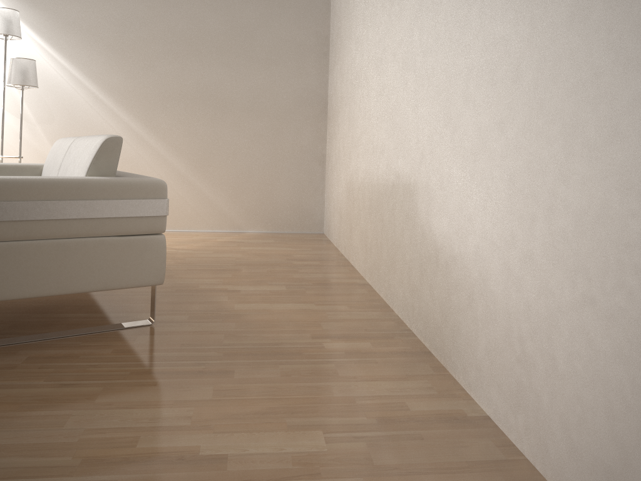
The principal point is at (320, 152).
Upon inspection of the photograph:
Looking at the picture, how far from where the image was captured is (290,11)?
15.6 ft

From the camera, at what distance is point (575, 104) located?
112 centimetres

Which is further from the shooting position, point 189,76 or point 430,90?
point 189,76

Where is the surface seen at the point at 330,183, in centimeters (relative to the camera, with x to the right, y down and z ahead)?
(8, 25, 448)

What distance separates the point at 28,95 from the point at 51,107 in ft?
0.65

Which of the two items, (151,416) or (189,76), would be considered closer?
(151,416)

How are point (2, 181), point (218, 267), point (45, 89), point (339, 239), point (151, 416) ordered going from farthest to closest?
point (45, 89) > point (339, 239) > point (218, 267) > point (2, 181) > point (151, 416)

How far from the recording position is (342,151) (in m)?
3.98

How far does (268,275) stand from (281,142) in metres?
1.86

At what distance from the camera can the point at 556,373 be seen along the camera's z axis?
1.16m

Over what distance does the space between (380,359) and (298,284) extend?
1.08 meters

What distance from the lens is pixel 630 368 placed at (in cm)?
94

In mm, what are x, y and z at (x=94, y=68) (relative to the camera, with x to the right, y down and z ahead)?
(-1877, -700, 4559)

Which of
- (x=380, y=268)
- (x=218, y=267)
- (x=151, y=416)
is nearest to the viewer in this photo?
(x=151, y=416)

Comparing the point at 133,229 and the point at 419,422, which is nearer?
the point at 419,422

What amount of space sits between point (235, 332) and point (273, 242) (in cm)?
216

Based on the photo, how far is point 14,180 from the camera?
1773mm

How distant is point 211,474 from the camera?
3.81 feet

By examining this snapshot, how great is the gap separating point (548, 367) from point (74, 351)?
149 centimetres

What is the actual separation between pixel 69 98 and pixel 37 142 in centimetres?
44

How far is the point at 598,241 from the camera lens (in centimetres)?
103

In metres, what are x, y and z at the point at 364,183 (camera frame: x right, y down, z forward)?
(0.25, 0.18, 3.18)

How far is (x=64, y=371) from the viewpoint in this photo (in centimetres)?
168
